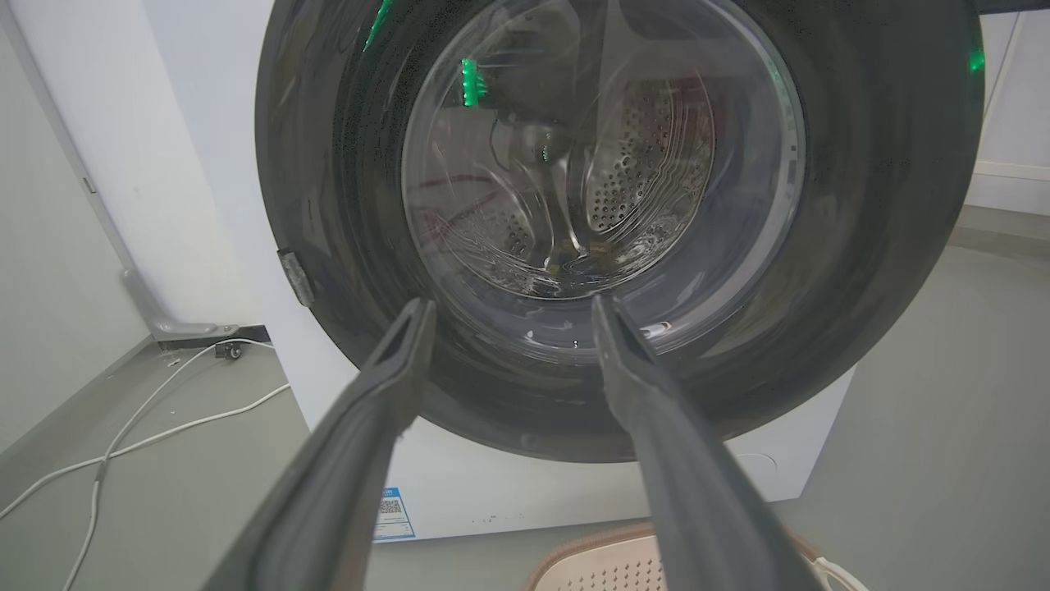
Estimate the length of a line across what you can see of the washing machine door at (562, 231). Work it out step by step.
Actual span ≈ 48.8 cm
Edge pixels: (271, 231), (951, 231)
Apparent span = 951 − 271 = 680 px
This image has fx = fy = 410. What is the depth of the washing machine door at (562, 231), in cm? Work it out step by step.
Distance = focal length × actual span ÷ apparent span = 410 × 48.8 ÷ 680 = 29.4 cm
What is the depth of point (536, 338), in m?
0.411
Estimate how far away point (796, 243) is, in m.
0.312
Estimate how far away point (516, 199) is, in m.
0.382
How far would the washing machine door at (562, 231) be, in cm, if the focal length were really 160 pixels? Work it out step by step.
Distance = focal length × actual span ÷ apparent span = 160 × 48.8 ÷ 680 = 11.5 cm
